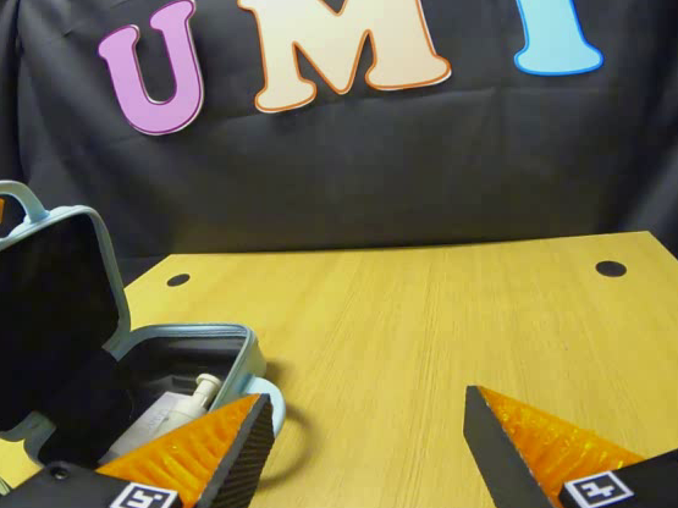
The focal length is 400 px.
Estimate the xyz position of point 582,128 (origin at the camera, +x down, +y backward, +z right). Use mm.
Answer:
(-269, -609, 465)

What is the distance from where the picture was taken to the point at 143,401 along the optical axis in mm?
464

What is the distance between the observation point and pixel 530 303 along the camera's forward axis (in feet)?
1.78

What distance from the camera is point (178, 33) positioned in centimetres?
65.0

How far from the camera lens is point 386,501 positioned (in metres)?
0.30

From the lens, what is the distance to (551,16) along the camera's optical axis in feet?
1.72

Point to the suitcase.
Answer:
(193, 370)

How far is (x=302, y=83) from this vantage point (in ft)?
2.21

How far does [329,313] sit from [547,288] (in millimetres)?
361

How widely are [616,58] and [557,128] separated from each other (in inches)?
8.86

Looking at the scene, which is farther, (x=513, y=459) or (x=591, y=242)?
(x=591, y=242)

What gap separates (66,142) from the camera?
81.3 centimetres

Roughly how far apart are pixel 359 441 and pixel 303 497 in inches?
3.82

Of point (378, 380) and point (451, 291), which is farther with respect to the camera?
point (451, 291)

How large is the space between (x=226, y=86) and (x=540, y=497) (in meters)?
0.82

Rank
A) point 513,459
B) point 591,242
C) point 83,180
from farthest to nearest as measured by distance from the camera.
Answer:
point 83,180 > point 591,242 > point 513,459

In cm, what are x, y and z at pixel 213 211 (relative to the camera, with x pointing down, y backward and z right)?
(-10.4, -83.8, -28.2)

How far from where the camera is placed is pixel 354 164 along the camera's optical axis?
73.2cm
